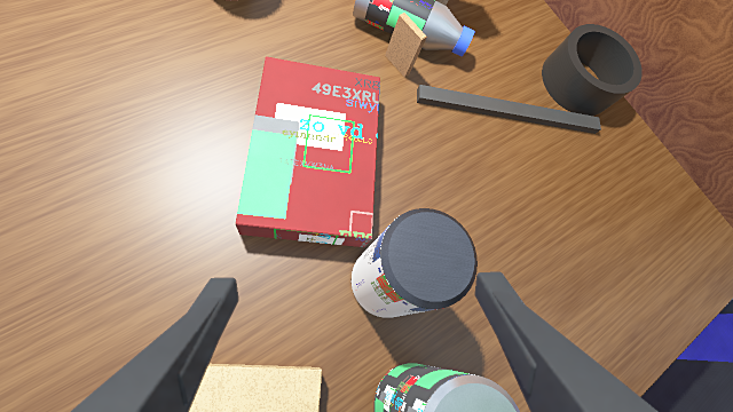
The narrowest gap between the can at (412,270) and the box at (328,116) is 4 mm.
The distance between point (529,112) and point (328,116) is 245 mm.
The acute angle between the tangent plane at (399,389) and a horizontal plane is 90 degrees.
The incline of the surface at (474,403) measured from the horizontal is 0 degrees.
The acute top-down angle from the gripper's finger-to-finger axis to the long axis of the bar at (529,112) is 5 degrees.
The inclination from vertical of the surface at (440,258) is 90 degrees.
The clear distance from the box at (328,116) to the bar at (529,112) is 51 mm.
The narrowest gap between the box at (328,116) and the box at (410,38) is 49 mm.
